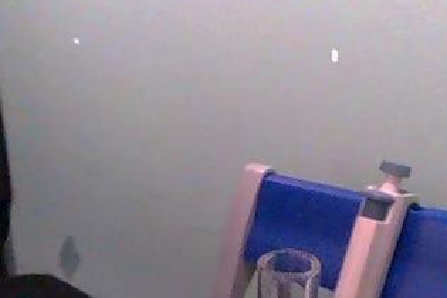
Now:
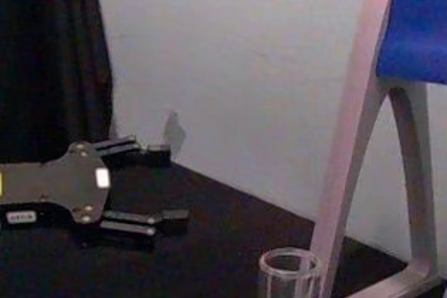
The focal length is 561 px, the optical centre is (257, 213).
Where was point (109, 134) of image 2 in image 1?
[4, 253]
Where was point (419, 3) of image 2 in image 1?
[280, 202]
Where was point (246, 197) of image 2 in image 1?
out of view
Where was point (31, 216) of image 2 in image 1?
out of view
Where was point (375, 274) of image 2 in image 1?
out of view
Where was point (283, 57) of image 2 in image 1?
[174, 203]
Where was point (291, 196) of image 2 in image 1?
out of view
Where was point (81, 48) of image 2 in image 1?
out of view
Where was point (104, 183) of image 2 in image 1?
out of view
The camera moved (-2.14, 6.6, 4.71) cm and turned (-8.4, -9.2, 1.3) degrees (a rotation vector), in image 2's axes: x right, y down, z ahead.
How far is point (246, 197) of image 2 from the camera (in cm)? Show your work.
In image 1: out of view, so can't triangulate
Depth ≈ 73.5 cm
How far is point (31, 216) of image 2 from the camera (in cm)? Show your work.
In image 1: out of view, so can't triangulate
Depth ≈ 37.6 cm
